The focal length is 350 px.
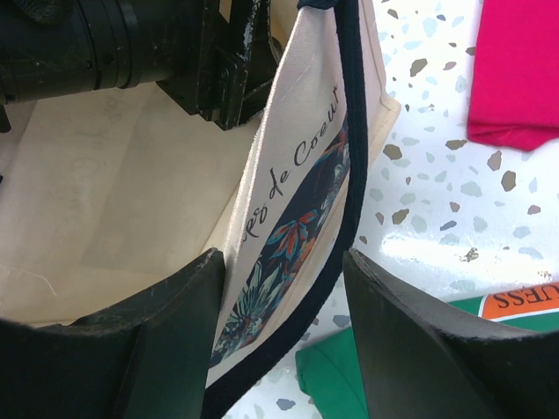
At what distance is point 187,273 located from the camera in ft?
0.367

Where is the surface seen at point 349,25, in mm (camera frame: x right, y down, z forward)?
(31, -81, 153)

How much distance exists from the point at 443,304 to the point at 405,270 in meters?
0.269

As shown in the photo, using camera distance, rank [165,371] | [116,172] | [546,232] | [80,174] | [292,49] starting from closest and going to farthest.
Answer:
[165,371] → [292,49] → [80,174] → [116,172] → [546,232]

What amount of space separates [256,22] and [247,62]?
0.91 inches

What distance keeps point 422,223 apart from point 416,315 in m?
0.290

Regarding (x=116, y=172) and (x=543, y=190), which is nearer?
(x=116, y=172)

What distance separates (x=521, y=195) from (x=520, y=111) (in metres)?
0.081

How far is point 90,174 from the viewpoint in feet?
0.851

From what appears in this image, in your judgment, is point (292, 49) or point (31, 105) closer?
point (292, 49)

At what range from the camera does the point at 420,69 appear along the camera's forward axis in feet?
1.244

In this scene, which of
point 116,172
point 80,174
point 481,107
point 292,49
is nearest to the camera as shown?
point 292,49

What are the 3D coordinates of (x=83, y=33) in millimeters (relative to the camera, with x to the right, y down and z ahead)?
(-92, -83, 163)

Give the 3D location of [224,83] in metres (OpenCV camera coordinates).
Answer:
(-0.036, -0.081, 0.223)

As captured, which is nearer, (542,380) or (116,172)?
(542,380)

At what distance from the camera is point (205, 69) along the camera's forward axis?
8.41 inches

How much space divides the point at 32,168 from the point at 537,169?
41.4 cm

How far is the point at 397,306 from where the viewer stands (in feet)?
0.269

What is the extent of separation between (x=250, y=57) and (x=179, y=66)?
43 millimetres

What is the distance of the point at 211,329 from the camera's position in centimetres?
12.4

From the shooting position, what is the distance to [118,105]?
26.0 centimetres

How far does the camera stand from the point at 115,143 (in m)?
0.269

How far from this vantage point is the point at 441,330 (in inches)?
2.44
